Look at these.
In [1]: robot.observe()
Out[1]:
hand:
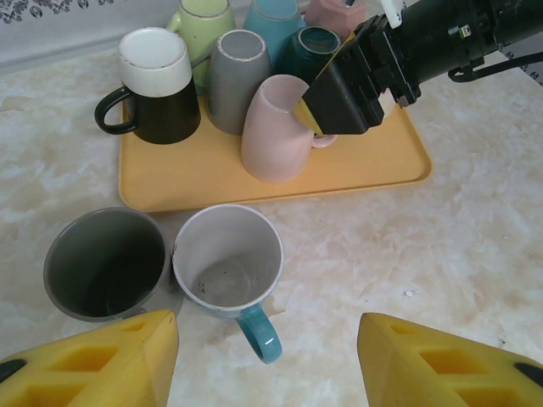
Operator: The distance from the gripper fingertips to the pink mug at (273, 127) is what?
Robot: That's about 10.3 in.
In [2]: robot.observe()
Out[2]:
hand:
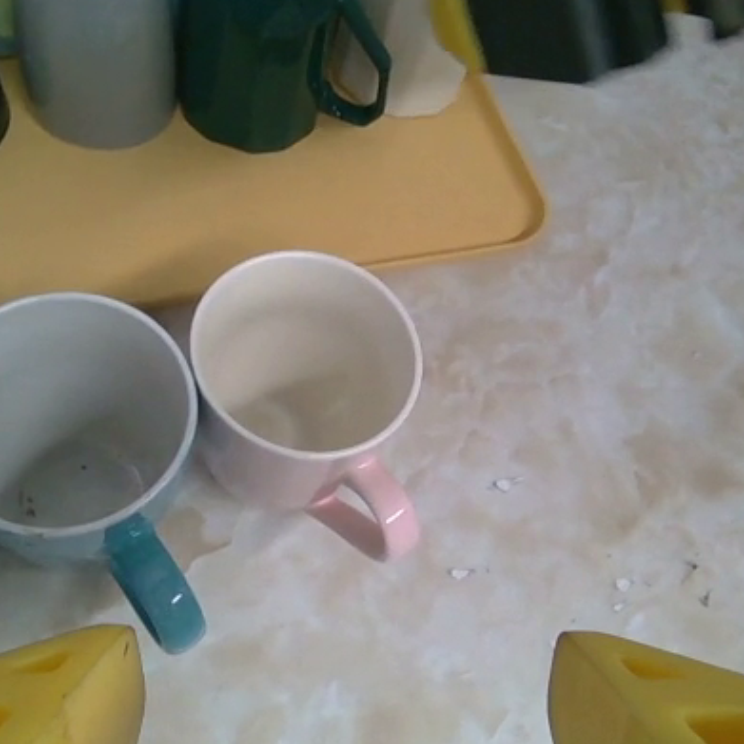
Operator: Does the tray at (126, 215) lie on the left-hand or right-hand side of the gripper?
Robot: Left.
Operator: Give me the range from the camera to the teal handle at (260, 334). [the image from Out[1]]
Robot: Its depth is about 9.3 in.
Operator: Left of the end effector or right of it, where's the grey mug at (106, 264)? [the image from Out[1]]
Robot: That's left.
